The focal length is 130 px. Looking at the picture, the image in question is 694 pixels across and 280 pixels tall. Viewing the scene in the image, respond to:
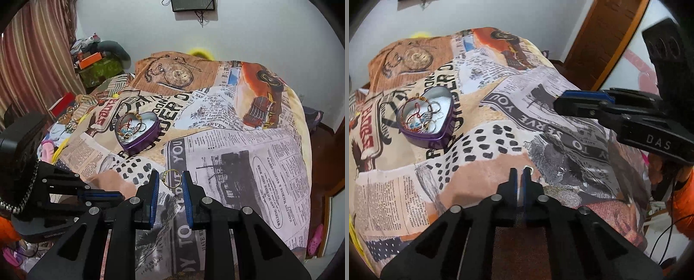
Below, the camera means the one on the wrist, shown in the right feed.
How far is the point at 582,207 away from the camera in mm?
67

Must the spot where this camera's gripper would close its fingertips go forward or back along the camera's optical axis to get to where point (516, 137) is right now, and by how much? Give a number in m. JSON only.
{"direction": "forward", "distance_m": 0.030}

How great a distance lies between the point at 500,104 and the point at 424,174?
0.460 feet

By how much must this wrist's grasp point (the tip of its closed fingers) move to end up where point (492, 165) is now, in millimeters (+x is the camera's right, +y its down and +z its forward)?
(-29, -8, -1)

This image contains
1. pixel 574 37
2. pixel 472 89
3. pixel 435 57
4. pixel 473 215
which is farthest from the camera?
pixel 574 37

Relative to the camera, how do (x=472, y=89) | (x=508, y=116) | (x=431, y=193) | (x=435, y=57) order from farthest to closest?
(x=435, y=57), (x=472, y=89), (x=508, y=116), (x=431, y=193)

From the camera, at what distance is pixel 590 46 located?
1.36 meters

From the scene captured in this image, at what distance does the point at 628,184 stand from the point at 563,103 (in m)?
0.15

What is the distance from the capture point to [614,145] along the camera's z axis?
206 millimetres

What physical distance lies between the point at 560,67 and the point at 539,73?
1987 mm

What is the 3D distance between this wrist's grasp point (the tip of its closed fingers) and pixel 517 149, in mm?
30

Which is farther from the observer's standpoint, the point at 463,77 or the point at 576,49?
the point at 576,49

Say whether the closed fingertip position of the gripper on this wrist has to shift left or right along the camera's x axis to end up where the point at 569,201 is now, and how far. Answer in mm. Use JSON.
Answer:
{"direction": "right", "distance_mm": 46}

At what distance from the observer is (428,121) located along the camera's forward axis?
0.15 meters

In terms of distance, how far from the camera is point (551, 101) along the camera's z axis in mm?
251

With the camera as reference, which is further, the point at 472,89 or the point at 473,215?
the point at 472,89

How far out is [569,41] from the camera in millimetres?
1612

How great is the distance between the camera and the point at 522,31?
1.19 m

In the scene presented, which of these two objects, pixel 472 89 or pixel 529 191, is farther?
pixel 472 89

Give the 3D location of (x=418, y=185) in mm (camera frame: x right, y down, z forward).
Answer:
(-127, 58, 119)

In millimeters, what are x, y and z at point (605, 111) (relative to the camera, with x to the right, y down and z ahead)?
(63, -21, 83)

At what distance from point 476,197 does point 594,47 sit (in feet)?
6.87

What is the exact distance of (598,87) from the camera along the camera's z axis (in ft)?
3.42

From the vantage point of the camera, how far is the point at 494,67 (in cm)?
26.5

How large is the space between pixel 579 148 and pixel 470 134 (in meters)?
0.14

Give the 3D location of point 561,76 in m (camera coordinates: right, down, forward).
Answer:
(0.119, -0.188, 0.358)
